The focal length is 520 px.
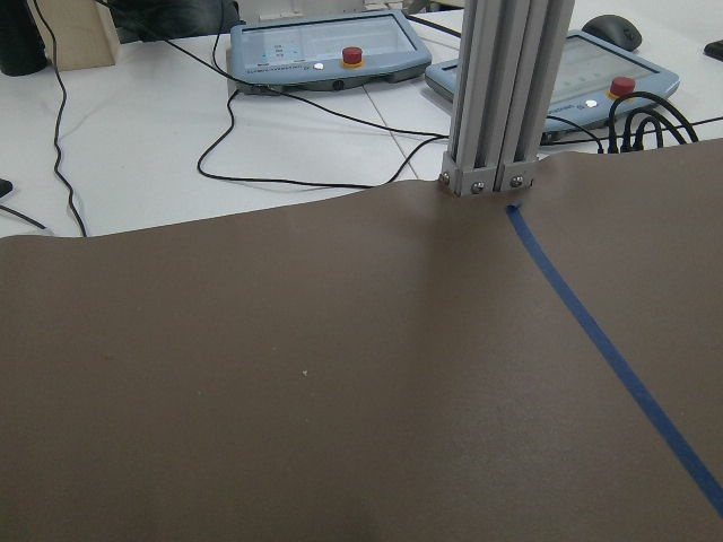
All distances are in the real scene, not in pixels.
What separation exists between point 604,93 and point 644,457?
573 millimetres

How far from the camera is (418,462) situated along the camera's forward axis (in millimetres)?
255

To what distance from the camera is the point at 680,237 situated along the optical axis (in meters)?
0.372

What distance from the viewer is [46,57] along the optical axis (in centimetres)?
83.0

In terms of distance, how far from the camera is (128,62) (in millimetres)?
847

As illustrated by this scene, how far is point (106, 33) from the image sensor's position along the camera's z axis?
81.0cm

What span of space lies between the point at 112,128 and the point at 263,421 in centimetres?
57.8

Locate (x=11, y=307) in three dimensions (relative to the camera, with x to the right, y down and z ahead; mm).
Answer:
(-221, 22, 330)

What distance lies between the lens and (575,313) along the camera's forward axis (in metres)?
0.322

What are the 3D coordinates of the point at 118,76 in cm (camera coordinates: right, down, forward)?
(-37.6, -30.5, 80.9)

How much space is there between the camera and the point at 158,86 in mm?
782

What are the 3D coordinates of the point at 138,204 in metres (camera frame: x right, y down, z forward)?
(-0.245, -0.075, 0.576)

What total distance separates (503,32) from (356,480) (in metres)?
0.276

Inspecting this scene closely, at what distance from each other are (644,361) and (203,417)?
0.244m

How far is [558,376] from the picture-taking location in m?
0.290

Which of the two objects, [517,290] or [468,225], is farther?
[468,225]

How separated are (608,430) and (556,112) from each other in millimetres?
490

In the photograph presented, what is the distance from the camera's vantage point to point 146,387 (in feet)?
0.941

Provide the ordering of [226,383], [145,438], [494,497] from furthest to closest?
[226,383], [145,438], [494,497]

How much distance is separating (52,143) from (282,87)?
1.023ft

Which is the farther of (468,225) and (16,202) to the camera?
(16,202)

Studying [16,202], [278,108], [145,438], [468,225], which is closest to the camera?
[145,438]

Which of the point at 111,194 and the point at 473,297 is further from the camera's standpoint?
the point at 111,194
